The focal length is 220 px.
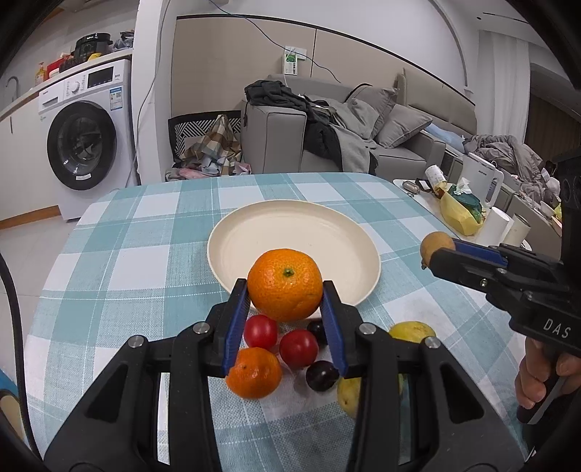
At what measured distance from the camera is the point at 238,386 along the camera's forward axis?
0.12 m

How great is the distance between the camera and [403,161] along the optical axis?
3.795ft

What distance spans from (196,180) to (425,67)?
241.2 cm

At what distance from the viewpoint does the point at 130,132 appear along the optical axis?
2.622 feet

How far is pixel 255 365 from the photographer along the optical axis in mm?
128

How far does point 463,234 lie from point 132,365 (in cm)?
72.1

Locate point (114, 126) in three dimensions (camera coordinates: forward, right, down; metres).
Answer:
(0.714, -0.775, -0.463)

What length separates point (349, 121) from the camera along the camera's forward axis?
1.10m

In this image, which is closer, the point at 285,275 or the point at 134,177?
the point at 285,275

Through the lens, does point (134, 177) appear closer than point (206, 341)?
No

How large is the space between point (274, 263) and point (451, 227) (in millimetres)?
645

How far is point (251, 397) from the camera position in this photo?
11.9cm

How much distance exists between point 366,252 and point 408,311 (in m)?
0.09

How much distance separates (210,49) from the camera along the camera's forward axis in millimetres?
1028

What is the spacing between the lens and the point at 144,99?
0.74 m

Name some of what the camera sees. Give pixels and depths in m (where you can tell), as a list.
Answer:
- yellow bag (461, 214): 0.485 m
- cream plate (290, 232): 0.298 m
- washing machine (87, 145)
- teal checked cloth (126, 261): 0.225 m
- sofa (393, 161): 1.135 m

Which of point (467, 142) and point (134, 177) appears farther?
point (467, 142)

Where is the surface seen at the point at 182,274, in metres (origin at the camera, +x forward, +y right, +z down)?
(0.225, -0.112, 0.051)
